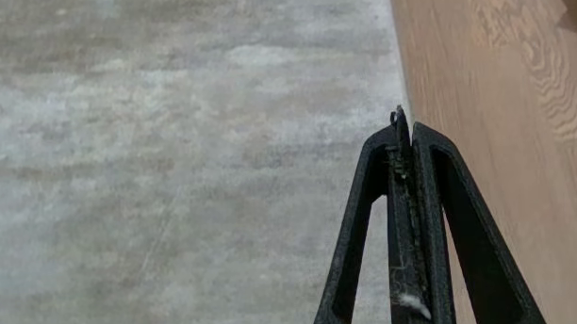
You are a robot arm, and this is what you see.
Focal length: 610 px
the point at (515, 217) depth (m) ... 1.006
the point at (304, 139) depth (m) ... 1.181
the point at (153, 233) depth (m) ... 1.060
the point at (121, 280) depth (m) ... 1.002
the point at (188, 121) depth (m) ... 1.248
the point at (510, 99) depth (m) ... 1.214
